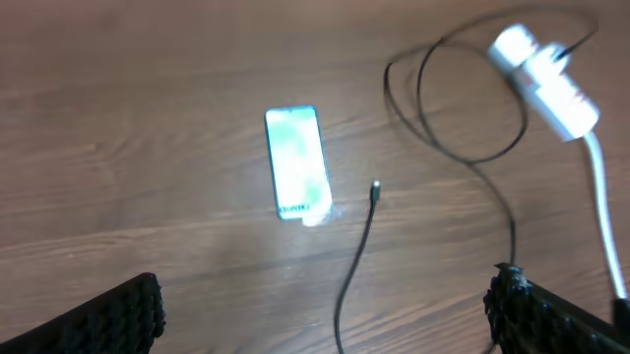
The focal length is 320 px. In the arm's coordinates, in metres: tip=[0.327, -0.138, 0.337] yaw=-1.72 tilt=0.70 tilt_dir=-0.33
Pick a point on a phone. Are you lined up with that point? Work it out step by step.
Phone: at (296, 151)
Spot straight below the gripper: (275, 260)
Gap right in the picture ≈ 0.025 m
Gap up in the picture ≈ 0.149 m
Picture right, in the arm's axes = (cos(yaw), sin(yaw)) = (cos(-1.72), sin(-1.72)) = (-0.149, -0.989)
Picture up, in the arm's axes = (-sin(yaw), cos(yaw)) = (0.989, -0.149)
Move = gap right × picture right + gap up × picture up = 0.025 × (-0.149, -0.989) + 0.149 × (0.989, -0.149) = (0.144, -0.047) m
Goal = tip + move = (0.327, -0.138) + (0.144, -0.047) = (0.471, -0.185) m
Distance to move = √(0.144² + (-0.047)²) = 0.151 m
Lined up (within 0.02 m)? 0.151 ≥ 0.02, so no
